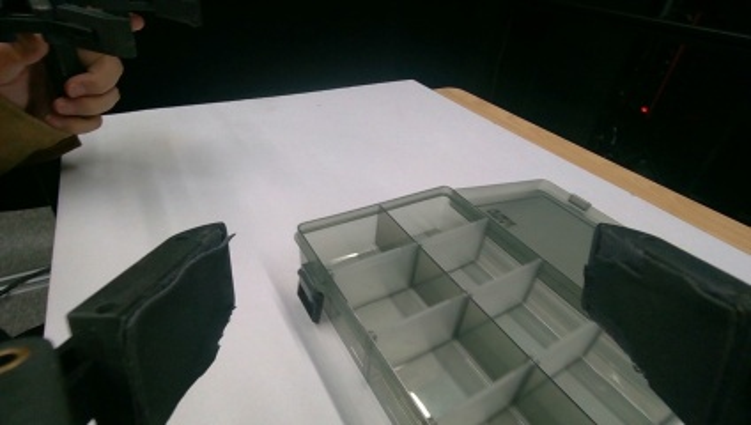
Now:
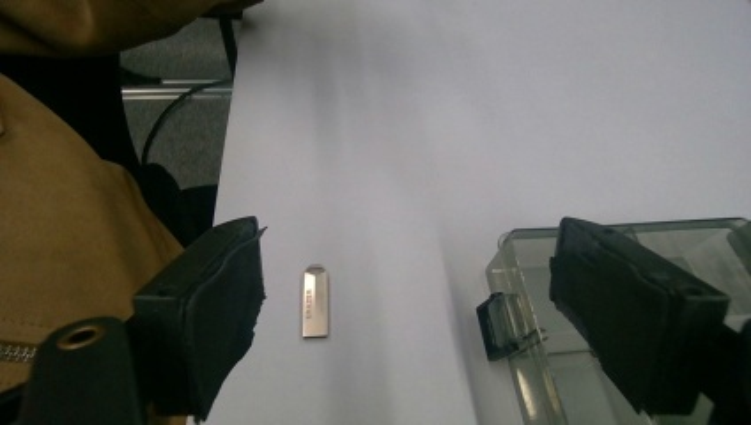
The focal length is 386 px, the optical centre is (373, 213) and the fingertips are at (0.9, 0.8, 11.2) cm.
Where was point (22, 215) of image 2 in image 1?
out of view
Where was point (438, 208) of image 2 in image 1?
[257, 245]
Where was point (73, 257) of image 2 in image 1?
out of view
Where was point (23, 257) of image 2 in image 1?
out of view
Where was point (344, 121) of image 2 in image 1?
[170, 209]
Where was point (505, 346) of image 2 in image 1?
[314, 297]
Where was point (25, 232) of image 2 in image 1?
out of view
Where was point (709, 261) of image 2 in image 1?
[450, 224]
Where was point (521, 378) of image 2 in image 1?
[336, 320]
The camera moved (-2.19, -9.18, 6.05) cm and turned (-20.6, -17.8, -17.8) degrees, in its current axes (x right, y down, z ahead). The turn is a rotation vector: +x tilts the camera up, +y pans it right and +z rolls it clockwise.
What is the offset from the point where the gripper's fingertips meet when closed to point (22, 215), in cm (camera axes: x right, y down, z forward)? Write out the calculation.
Same point in image 1: out of view, so can't triangulate
Depth ≈ 18.3 cm
Right of the camera ≈ -16.9 cm
Down from the camera ≈ 0.1 cm
Offset = (right, down, depth) - fingertips = (-16.9, 0.1, 18.3) - (0.9, 0.8, 11.2) = (-17.8, -0.7, 7.1) cm
Between the fingers? no
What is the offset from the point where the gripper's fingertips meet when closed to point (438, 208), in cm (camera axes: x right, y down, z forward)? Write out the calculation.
Same point in image 1: (257, 245)
Lens distortion: small
Corrected for the turn = (257, 245) rotated by (20.6, 17.8, 17.8) degrees = (395, 87)
Shift in y = 87 - 208 = -121 px
Pixels from centre = 87 - 213 = -126 px
Depth = (focal length * move down - pixels from centre * move ahead) / shift = (386 * (-9.18) - (-126) * 6.05) / (-121) = (-3543.48 - (-762.3)) / (-121) = -2781.18 / (-121) = 23.0 cm
Right of the camera = (x - centre x) * depth / focal length = (438 - 373) * 23.0 / 386 = 3.9 cm
Down from the camera = (y - centre y) * depth / focal length = (208 - 213) * 23.0 / 386 = -0.3 cm
Offset = (right, down, depth) - fingertips = (3.9, -0.3, 23.0) - (0.9, 0.8, 11.2) = (3.0, -1.1, 11.8) cm
Between the fingers? no
